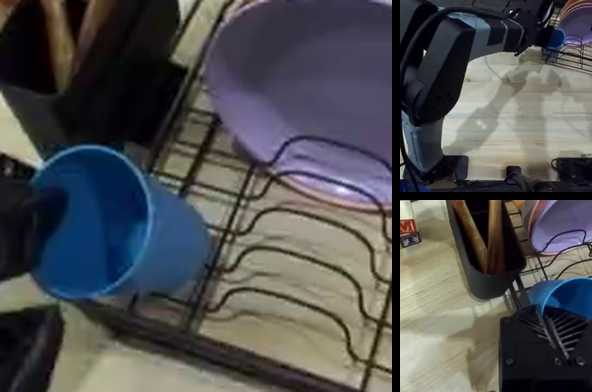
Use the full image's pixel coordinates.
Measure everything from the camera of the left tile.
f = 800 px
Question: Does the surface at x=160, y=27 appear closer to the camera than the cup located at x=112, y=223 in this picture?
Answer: no

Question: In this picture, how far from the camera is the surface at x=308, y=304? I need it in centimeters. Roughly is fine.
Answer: ~50 cm

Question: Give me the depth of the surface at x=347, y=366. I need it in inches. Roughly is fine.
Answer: ~19 in

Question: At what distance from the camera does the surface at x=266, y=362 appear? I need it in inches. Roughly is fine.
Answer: ~17 in

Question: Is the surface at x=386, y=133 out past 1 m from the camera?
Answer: no

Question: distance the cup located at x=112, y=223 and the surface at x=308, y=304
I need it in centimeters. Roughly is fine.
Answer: ~14 cm

